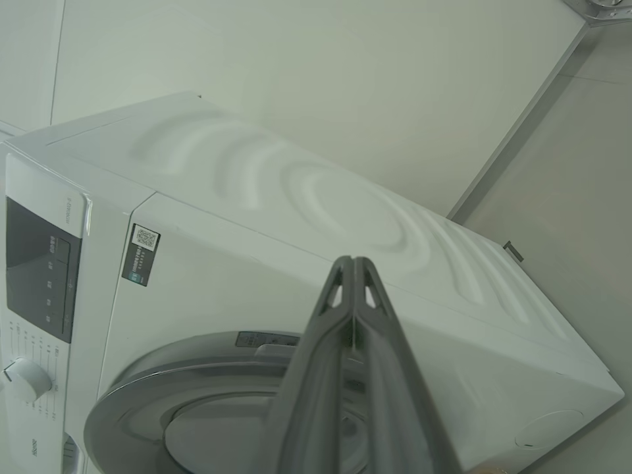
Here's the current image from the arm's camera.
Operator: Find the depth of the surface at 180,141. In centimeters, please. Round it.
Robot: 46 cm.
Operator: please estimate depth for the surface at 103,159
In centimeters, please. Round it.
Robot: 34 cm.
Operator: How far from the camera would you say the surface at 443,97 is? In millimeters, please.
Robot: 824 mm.
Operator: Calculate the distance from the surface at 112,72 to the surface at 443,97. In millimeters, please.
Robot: 811 mm.
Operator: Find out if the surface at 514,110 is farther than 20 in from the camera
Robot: Yes.
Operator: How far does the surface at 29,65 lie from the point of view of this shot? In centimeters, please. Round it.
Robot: 82 cm.
